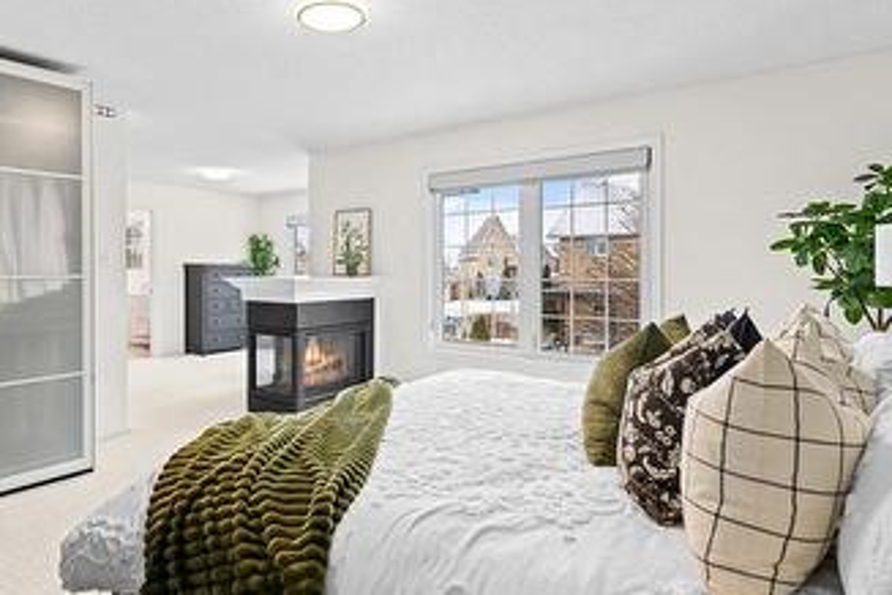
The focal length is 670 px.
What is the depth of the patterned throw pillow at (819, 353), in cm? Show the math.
Edge pixels: (789, 318), (875, 405)
Actual size ≈ 25.8 cm
Size in the image = √((875 − 789)² + (405 − 318)²) = 122 px
Distance = focal length × actual size / size in the image = 670 × 25.8 / 122 = 141.7 cm
